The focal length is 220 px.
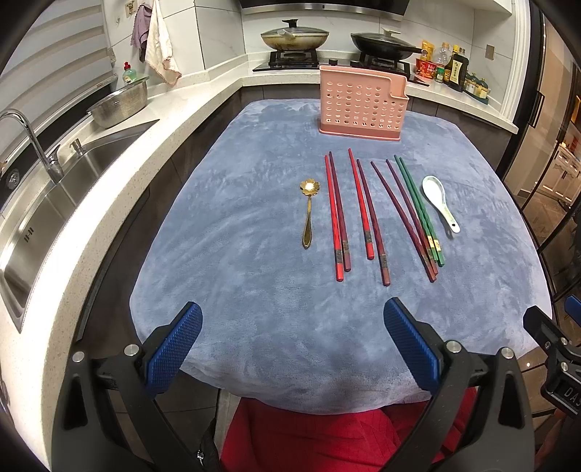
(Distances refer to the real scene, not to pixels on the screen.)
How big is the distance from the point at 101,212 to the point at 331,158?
0.39m

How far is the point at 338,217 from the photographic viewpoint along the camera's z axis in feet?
0.97

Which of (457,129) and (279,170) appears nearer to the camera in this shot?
(279,170)

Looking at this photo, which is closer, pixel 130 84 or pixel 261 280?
pixel 261 280

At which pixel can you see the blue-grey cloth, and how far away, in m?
(254,290), 0.243 m

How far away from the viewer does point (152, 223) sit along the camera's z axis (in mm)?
363

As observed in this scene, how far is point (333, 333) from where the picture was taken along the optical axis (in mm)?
209

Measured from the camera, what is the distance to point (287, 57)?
81.5 cm

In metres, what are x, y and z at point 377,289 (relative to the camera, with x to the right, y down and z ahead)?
(0.097, 0.060, 0.235)

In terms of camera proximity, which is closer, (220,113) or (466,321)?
(466,321)

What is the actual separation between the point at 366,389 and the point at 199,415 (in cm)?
65.1

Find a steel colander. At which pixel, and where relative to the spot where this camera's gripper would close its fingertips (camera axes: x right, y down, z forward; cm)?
(121,103), offset (-57.4, -48.2, 35.7)

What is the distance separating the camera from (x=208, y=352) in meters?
0.20

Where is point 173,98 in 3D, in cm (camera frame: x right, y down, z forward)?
(-40.8, -47.2, 58.5)

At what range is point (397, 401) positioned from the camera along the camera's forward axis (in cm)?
17.1

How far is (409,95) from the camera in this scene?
649 mm

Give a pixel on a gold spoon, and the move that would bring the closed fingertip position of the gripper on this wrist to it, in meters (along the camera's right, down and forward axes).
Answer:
[308,210], offset (0.025, -0.070, 0.178)

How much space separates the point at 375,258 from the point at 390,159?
0.754 feet

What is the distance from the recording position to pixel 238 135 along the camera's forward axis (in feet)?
1.50

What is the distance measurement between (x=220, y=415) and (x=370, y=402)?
74.9 centimetres

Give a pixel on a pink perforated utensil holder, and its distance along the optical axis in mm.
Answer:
(361, 103), 370 mm

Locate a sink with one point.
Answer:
(47,203)

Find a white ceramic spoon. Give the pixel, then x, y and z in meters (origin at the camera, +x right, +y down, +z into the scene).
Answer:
[439,202], at (0.238, -0.054, 0.299)
